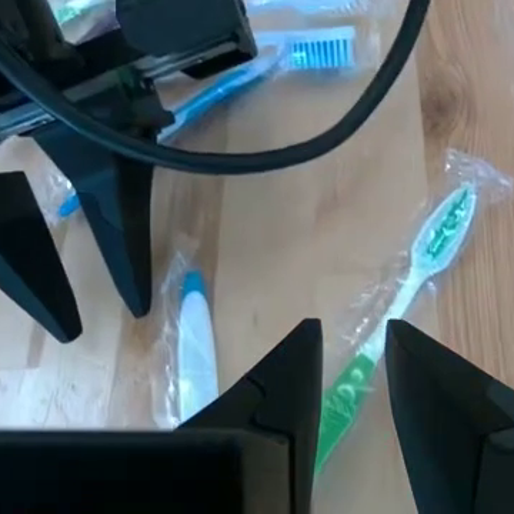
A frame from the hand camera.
Prompt: how much do we shift the wrist sideways to center the fingers on the green toothbrush at (409, 293)
Response: right 23 mm

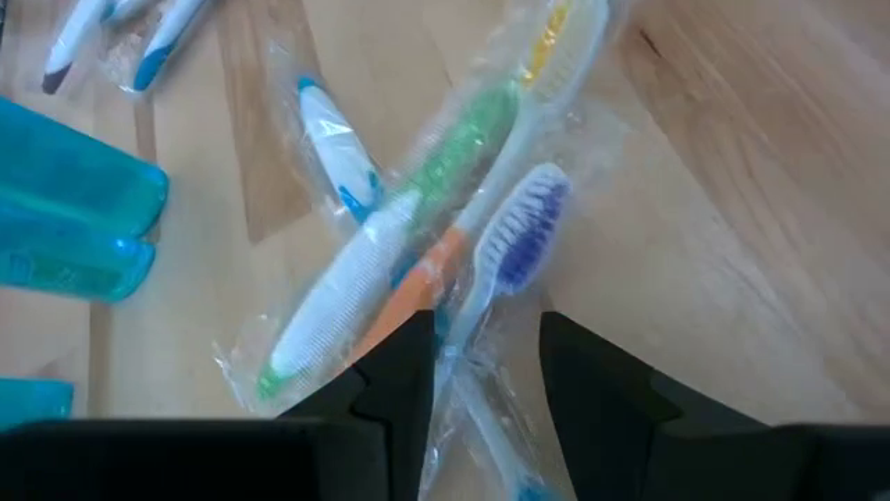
Prompt: how much do we shift the wrist sideways to center the fingers on the purple-bristled toothbrush at (518, 242)
Response: right 8 mm

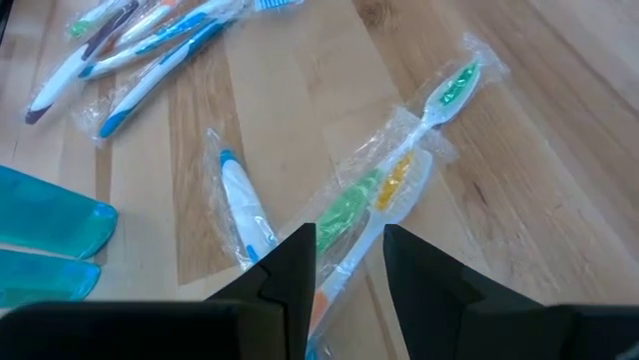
Prompt: how much do we shift the wrist sideways to center the fingers on the wrapped toothbrush at (400, 175)
Response: right 26 mm

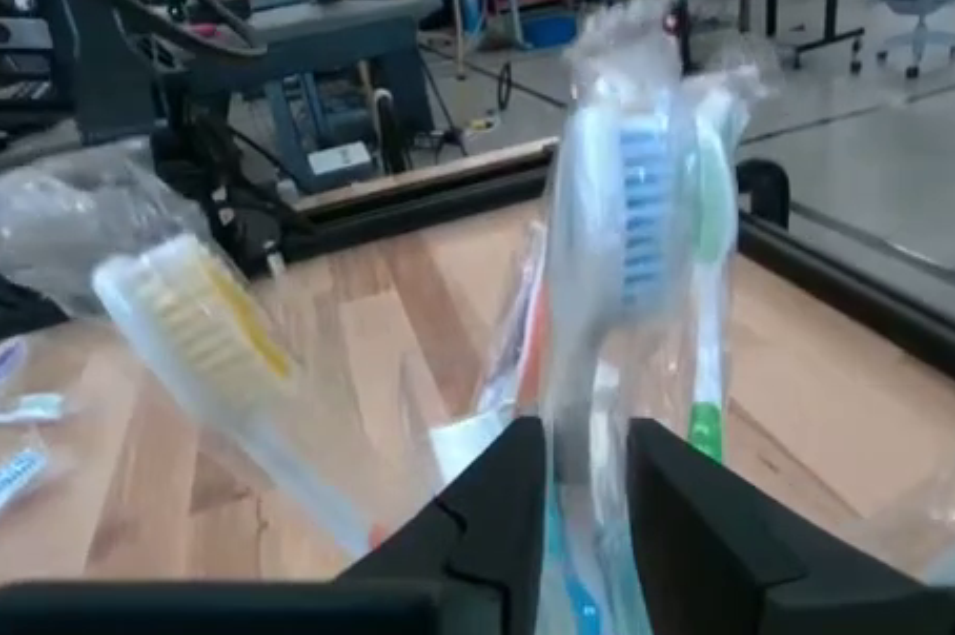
Prompt: how much do we shift the wrist sideways to center the fingers on the wrapped toothbrush at (630, 181)
Response: right 5 mm

